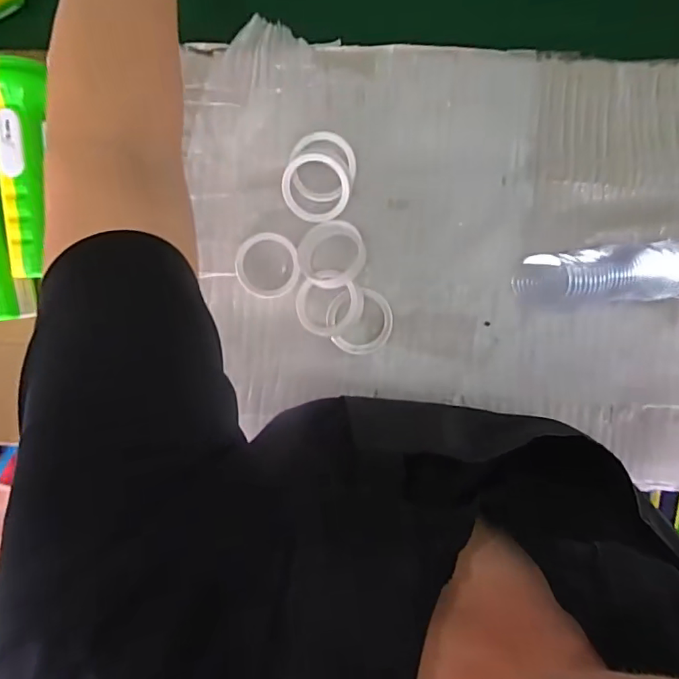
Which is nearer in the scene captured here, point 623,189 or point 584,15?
point 623,189

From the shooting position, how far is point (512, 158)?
39.6 cm

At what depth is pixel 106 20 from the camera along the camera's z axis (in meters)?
0.27

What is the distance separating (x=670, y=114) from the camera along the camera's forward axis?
1.268 feet

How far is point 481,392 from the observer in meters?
0.41

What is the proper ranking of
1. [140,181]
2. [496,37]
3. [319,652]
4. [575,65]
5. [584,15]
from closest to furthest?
[319,652] < [140,181] < [575,65] < [584,15] < [496,37]

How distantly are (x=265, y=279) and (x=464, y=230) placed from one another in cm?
16.8

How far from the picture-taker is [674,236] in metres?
0.39

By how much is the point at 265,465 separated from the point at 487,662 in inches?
4.73

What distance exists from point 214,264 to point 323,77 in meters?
0.17

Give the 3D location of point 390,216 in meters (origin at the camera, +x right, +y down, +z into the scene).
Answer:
(0.042, -0.101, 0.409)

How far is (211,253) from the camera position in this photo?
0.42 m

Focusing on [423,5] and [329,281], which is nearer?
[329,281]

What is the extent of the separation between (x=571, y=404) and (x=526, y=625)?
241 mm

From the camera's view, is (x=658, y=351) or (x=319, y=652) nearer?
(x=319, y=652)

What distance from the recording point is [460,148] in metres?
0.40

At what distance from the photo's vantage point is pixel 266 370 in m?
0.42

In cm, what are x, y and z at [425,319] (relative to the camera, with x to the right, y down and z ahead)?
(7.2, -1.7, 41.7)

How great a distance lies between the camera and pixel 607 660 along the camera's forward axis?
0.19 m

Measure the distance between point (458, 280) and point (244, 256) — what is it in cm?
17.7

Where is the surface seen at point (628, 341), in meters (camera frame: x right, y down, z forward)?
(0.236, 0.001, 0.407)

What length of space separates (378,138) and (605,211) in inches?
7.49

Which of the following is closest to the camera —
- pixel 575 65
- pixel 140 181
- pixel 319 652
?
pixel 319 652
